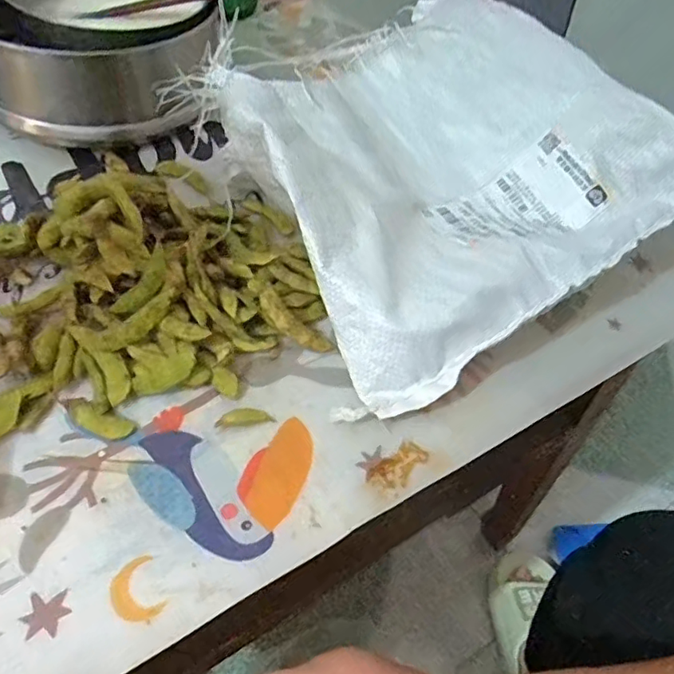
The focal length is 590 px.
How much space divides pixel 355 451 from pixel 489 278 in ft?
0.438

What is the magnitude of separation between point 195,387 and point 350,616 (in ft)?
1.735

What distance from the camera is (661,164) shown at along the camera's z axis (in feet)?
1.340

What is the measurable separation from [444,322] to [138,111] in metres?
0.357

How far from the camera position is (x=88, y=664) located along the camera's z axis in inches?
10.59

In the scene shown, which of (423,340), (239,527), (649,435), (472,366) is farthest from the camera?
(649,435)

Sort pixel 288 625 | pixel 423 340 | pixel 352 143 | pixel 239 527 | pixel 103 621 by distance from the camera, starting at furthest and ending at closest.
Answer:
pixel 288 625 > pixel 352 143 > pixel 423 340 > pixel 239 527 > pixel 103 621

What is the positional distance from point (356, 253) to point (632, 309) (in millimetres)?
221

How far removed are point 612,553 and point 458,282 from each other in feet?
0.763

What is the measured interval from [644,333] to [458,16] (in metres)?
0.304

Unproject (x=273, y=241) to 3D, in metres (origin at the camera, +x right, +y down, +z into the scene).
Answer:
(-0.048, -0.071, 0.447)

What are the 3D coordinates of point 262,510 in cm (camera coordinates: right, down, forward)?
(-4.0, 9.3, 31.7)

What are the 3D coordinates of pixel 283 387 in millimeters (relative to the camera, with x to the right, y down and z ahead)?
(-33, 31, 370)

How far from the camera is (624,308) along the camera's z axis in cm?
43.3

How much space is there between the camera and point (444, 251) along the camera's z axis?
1.306ft

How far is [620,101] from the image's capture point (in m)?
0.418

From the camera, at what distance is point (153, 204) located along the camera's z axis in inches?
15.64

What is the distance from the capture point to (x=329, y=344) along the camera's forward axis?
38.5cm

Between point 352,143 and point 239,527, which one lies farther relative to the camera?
point 352,143

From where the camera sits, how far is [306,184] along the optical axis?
37.1 centimetres

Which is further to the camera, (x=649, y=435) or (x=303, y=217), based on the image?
(x=649, y=435)

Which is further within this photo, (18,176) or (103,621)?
(18,176)

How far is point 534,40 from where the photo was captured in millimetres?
470
